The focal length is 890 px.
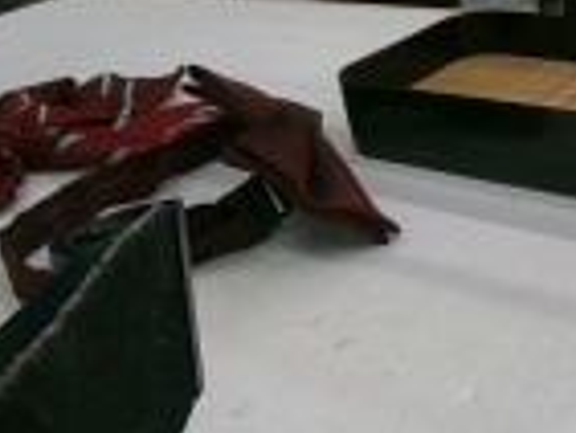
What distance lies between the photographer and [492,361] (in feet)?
0.699

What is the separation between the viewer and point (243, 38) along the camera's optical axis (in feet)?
1.752

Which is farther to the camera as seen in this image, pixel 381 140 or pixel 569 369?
pixel 381 140

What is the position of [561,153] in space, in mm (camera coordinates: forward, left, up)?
(272, -87, 20)

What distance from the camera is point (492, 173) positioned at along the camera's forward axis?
298 mm

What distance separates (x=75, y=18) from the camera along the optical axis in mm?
655

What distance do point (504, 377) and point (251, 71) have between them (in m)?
0.294

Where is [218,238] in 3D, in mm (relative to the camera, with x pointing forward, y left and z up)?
(282, 20, -7)

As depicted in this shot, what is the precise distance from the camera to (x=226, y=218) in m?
0.285

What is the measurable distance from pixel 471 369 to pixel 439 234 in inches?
2.78

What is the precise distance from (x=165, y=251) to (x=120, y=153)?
285mm

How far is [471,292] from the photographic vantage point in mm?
242

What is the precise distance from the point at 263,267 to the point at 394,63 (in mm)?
128

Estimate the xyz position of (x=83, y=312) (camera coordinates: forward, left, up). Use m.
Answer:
(0.082, 0.017, -0.008)

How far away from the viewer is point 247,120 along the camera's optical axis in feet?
1.070

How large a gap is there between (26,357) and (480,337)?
16.6cm

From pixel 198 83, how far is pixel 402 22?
200 millimetres

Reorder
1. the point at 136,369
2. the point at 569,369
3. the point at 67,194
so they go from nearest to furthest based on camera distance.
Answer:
the point at 136,369 < the point at 569,369 < the point at 67,194

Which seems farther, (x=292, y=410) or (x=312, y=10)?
(x=312, y=10)

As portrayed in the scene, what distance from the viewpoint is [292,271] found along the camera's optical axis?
27.4 centimetres

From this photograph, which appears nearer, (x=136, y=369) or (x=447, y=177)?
(x=136, y=369)

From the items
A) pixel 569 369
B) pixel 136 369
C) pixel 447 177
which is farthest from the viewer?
pixel 447 177

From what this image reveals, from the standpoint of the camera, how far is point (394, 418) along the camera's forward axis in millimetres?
204
